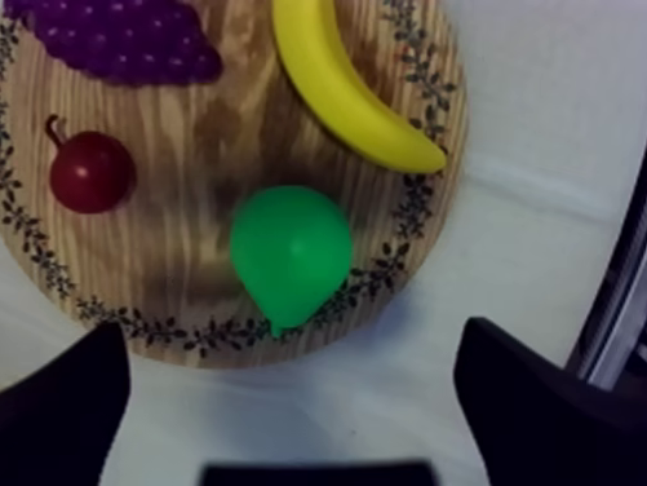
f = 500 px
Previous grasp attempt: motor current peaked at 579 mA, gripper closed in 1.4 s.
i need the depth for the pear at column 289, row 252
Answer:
26.4 centimeters
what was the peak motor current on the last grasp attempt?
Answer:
579 mA
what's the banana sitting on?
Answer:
A round wooden board
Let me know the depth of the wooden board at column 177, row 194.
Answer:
31.4 centimeters
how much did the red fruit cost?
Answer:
Can't tell from the photo
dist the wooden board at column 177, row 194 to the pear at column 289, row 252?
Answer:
9.9 centimeters
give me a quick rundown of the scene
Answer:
A round wooden board with a dark leafy border sits on a white surface. On it are a yellow banana, a purple bunch of grapes, a small red fruit with a stem and a smooth green pear-like object. Dark gripper parts show at the bottom of the frame.
